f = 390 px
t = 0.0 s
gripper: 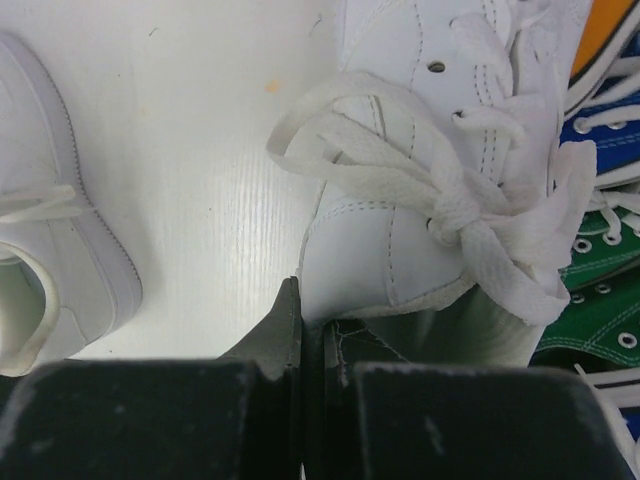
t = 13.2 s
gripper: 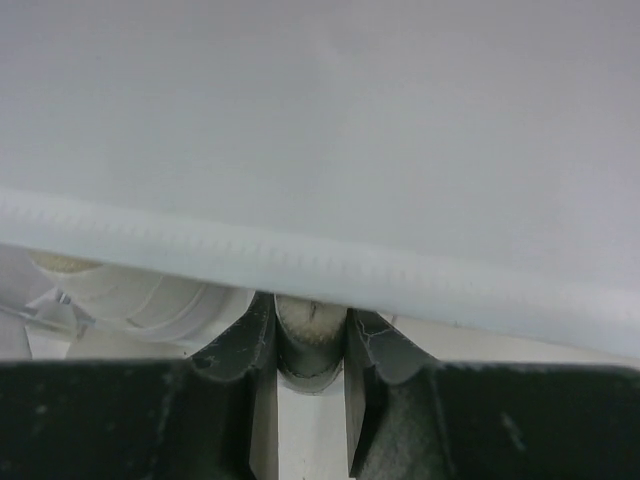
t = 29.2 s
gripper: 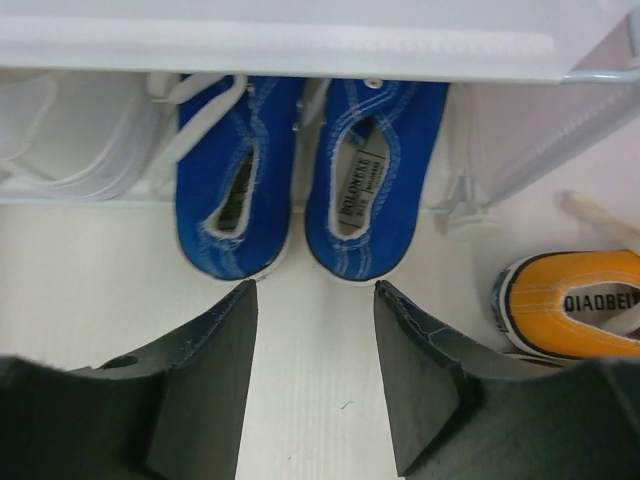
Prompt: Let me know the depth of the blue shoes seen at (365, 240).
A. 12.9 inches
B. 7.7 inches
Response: B.

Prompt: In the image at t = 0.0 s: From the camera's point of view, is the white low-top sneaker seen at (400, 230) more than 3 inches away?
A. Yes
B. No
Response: A.

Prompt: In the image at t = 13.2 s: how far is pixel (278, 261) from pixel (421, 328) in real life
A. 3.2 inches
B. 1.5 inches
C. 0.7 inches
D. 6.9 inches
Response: D.

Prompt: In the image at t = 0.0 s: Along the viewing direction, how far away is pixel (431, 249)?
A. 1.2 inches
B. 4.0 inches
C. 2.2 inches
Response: B.

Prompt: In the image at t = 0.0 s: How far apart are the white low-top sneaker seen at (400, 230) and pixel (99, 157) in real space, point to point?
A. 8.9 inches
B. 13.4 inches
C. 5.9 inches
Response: B.

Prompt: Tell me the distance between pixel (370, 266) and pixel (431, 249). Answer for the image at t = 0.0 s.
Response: 0.7 inches.

